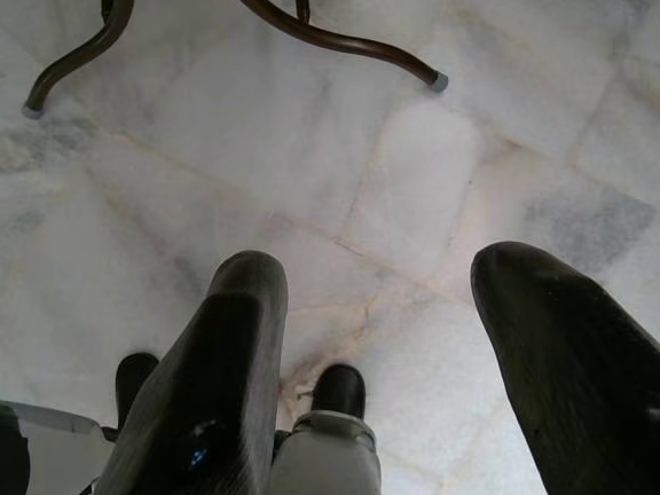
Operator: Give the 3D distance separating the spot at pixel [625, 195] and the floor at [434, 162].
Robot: 27.1 cm.
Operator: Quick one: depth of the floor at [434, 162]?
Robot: 67.5 cm.
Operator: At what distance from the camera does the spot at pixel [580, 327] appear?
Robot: 6.7 cm.
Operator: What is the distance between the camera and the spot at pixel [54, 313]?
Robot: 65.3 cm.
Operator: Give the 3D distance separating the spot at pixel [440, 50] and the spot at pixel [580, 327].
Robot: 71.9 cm.
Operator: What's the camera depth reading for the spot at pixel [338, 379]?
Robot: 62.1 cm.
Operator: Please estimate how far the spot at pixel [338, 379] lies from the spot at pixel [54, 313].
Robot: 41.4 cm.
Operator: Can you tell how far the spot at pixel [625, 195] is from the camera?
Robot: 66.6 cm.
